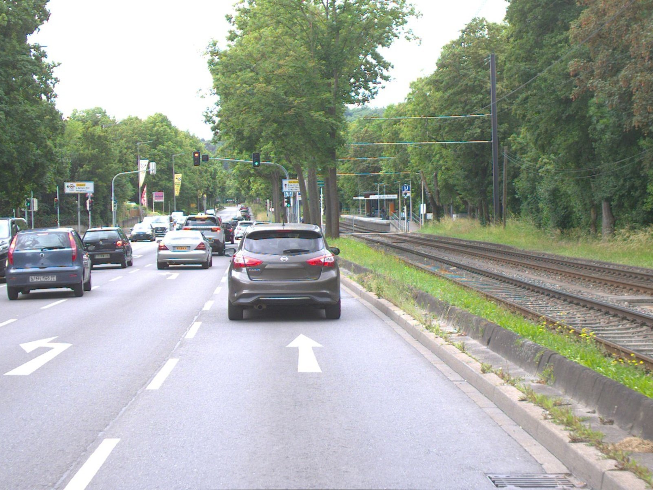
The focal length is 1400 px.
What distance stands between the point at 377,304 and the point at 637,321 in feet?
18.3

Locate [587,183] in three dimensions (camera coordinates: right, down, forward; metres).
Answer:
(12.01, -2.83, 64.56)

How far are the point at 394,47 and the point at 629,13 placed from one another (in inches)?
997

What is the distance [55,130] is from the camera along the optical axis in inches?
2485

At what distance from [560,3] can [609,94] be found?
11.8 m

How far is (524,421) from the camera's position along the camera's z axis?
1078cm

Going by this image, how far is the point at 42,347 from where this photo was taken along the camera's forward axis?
17.5 meters

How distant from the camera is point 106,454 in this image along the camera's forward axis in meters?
9.22

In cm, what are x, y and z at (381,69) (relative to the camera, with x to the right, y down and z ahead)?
(277, -883, 7083)

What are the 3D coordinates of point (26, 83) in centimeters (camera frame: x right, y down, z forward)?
(-1283, -684, 5964)

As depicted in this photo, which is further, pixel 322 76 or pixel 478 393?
pixel 322 76

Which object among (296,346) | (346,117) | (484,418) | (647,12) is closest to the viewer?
(484,418)

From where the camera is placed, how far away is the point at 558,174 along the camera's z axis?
75326 millimetres

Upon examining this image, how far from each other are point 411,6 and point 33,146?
772 inches

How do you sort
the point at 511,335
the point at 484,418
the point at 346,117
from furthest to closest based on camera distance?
the point at 346,117, the point at 511,335, the point at 484,418

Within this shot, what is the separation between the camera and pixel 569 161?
64856 mm

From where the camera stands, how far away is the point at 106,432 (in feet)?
33.7

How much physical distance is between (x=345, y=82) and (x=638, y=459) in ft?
200

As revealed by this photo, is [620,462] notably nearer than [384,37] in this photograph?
Yes

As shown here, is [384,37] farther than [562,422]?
Yes

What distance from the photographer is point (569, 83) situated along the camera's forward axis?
2240 inches

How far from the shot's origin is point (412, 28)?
6564cm

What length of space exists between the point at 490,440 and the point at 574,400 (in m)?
1.29
